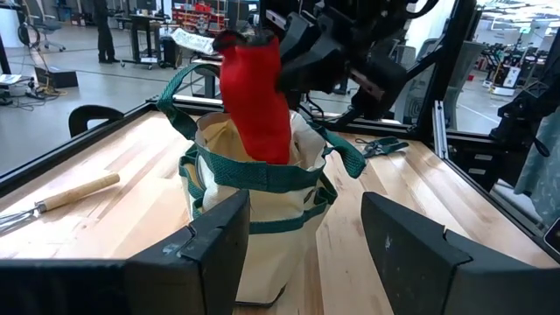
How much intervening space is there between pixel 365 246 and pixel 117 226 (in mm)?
314

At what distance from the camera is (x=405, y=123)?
2.746 ft

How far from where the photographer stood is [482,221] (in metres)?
0.444

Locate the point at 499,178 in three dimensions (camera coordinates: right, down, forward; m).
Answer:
(0.632, 0.053, 0.816)

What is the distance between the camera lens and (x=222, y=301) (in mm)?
73

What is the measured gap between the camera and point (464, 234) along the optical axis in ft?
1.346

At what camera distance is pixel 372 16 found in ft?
0.855

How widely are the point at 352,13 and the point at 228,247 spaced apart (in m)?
0.265

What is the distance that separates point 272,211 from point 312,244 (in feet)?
0.585

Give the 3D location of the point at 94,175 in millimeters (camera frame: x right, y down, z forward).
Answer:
(-295, 24, 444)

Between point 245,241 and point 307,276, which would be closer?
point 245,241

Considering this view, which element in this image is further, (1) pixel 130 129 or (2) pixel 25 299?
(1) pixel 130 129

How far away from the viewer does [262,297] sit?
0.839 ft

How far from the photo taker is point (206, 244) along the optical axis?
65mm

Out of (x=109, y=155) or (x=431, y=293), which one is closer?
(x=431, y=293)

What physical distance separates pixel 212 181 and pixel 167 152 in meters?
0.399

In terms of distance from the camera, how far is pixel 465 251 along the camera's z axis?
0.205 feet
